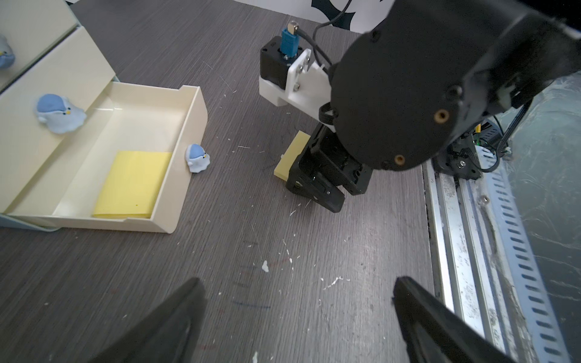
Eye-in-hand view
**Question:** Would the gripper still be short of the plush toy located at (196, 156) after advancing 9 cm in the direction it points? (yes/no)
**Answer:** Yes.

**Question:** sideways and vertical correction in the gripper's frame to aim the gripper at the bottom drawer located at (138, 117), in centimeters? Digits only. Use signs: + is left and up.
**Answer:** [22.7, 2.5]

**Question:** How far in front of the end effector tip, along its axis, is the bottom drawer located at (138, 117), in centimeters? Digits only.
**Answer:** 23.6

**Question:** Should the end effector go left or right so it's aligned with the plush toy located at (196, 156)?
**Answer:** left

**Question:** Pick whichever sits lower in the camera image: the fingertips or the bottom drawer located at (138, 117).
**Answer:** The fingertips.

